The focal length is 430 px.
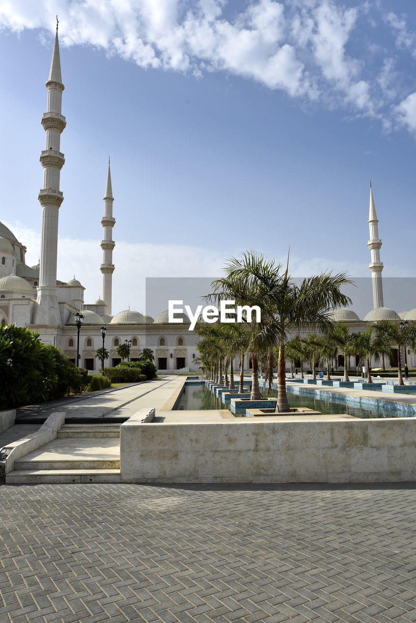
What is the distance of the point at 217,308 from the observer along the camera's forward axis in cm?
1596

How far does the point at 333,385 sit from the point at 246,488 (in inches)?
861

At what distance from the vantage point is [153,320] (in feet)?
244

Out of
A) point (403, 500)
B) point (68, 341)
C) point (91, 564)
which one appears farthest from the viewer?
point (68, 341)

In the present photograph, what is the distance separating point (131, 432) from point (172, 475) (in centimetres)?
83

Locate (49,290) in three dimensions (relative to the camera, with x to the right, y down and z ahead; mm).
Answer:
(-18449, -2466, 49906)

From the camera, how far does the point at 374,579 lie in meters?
3.27

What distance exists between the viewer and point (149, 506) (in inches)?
198

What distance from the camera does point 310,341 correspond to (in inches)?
1216

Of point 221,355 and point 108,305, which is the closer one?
point 221,355

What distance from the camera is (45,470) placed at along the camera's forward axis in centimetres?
643

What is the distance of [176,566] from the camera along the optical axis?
3512mm

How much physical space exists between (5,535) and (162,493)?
1946 mm

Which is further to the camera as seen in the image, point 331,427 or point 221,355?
point 221,355

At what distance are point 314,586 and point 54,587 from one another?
1.93m

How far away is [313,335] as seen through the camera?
30.0m

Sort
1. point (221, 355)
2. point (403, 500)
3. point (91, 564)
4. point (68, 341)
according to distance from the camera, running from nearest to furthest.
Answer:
point (91, 564), point (403, 500), point (221, 355), point (68, 341)

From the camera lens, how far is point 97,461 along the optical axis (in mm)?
6539

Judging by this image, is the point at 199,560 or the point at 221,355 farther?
the point at 221,355

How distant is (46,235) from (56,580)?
1727 inches

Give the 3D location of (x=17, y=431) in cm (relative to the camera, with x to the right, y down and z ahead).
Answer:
(-392, 247, 884)

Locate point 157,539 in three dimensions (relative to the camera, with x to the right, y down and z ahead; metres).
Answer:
(-0.48, 2.17, 4.07)

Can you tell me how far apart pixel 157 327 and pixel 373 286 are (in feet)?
106
